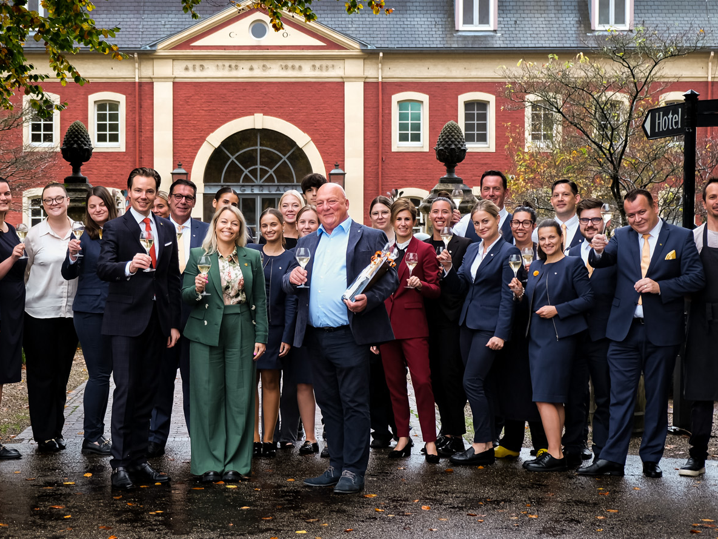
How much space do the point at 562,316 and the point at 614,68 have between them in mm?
25796

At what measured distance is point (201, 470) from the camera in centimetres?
767

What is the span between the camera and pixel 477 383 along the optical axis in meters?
8.58

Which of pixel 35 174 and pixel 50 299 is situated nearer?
pixel 50 299

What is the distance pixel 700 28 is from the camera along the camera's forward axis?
118 feet

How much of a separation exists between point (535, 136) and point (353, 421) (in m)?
29.0

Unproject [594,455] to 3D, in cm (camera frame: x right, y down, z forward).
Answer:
(180, 143, 865)

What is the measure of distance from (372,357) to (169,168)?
2701 centimetres

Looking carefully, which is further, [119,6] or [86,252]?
[119,6]

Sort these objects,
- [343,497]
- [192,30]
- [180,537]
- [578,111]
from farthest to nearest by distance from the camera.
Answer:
1. [192,30]
2. [578,111]
3. [343,497]
4. [180,537]

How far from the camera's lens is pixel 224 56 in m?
35.1

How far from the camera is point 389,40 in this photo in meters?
36.0

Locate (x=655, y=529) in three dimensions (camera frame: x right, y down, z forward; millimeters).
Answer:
(1697, 1498, 6491)

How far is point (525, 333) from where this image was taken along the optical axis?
344 inches

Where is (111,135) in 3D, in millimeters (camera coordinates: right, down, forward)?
(-8052, -4363, 35300)

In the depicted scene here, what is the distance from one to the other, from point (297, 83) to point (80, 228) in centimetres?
2758

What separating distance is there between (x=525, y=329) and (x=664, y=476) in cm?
148

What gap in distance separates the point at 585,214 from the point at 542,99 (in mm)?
17731

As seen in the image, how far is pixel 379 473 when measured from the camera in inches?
319

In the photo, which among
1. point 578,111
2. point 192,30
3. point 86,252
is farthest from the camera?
point 192,30

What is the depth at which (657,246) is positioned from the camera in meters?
8.24

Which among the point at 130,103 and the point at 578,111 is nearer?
the point at 578,111

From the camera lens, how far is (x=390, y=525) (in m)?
6.44
